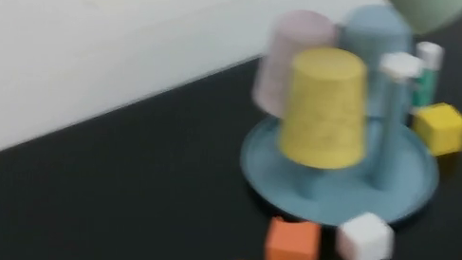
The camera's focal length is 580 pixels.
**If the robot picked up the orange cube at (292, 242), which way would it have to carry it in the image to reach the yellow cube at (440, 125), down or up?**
Up.

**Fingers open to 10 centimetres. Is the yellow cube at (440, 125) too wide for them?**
No.

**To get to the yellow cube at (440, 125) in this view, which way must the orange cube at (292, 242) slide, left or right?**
Right.

